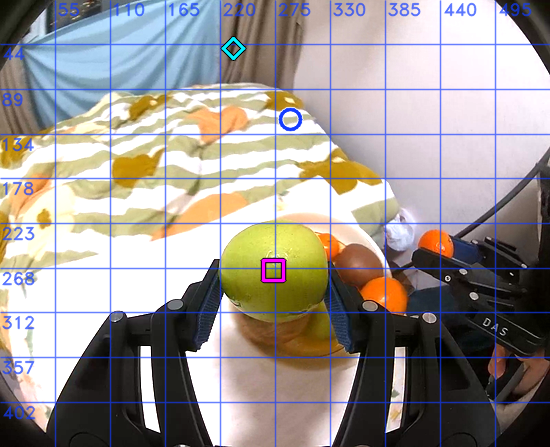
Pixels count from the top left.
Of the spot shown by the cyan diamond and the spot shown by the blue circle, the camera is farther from the spot shown by the cyan diamond.
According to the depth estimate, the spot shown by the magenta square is 0.082 m from the camera.
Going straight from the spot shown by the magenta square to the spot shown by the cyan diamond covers 1.295 m.
